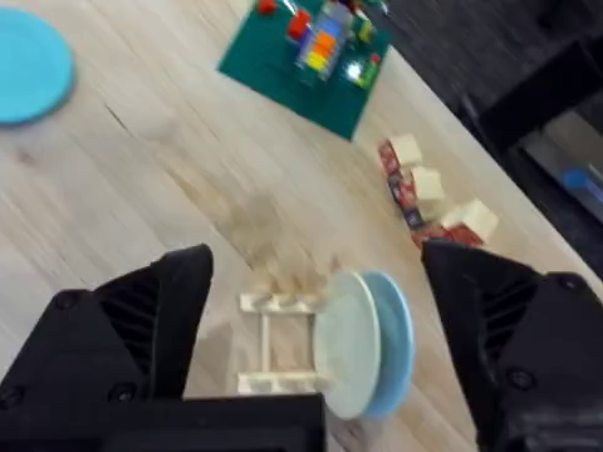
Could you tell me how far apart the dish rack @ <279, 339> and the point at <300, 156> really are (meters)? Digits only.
0.187

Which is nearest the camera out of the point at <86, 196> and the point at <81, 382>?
point at <81, 382>

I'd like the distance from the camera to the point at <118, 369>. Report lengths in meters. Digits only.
0.116

